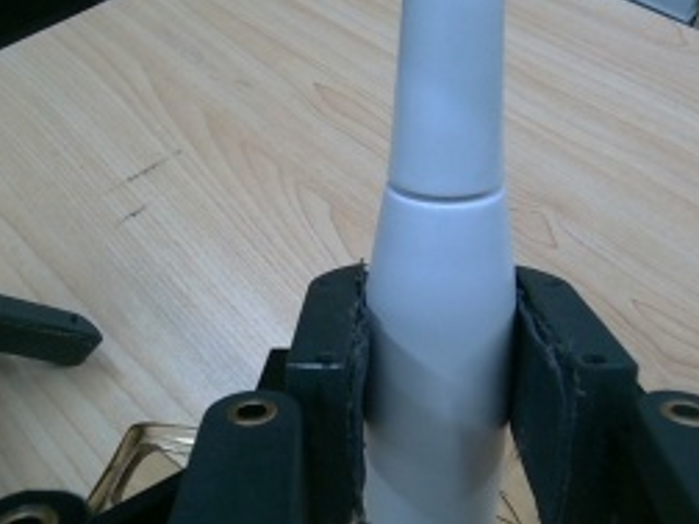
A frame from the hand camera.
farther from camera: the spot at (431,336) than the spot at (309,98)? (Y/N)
N.
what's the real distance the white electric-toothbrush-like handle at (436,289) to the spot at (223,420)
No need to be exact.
Roughly 3 centimeters.
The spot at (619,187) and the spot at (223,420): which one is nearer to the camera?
The spot at (223,420).
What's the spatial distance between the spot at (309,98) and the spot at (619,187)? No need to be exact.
Roughly 16 centimeters.
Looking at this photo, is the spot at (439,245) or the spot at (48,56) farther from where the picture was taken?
The spot at (48,56).
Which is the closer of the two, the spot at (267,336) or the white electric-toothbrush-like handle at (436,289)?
The white electric-toothbrush-like handle at (436,289).
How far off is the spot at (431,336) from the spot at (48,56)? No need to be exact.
Roughly 35 centimeters.
